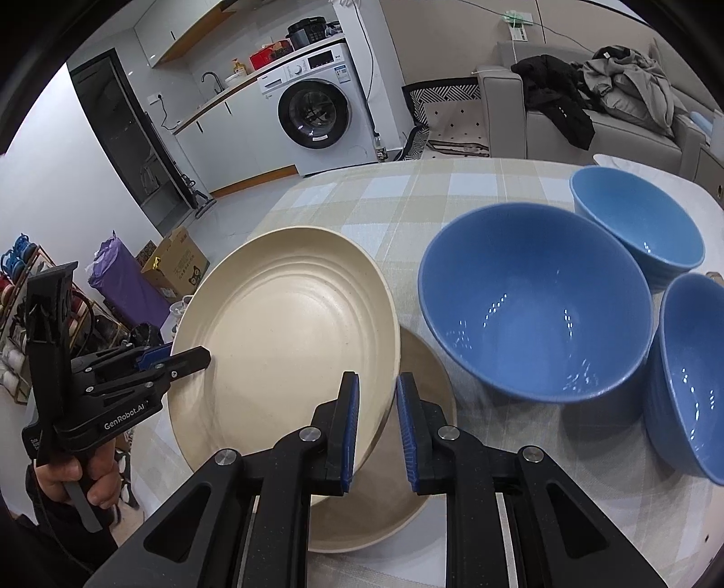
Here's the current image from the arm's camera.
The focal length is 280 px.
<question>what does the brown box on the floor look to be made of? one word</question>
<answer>Cardboard</answer>
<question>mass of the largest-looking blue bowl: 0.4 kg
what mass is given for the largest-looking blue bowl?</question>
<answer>0.4 kg</answer>
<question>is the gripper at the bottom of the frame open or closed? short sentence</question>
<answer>The gripper is slightly open.</answer>
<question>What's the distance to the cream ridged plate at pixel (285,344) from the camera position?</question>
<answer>about 7.2 inches</answer>
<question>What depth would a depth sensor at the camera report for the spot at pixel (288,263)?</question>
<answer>about 8.0 inches</answer>
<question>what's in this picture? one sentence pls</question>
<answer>A gripper in the foreground and a hand-held gripper on the left are at a table with cream plates and blue bowls, with a washing machine and a grey sofa in the room behind.</answer>
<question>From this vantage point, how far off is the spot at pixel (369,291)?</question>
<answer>about 6.6 inches</answer>
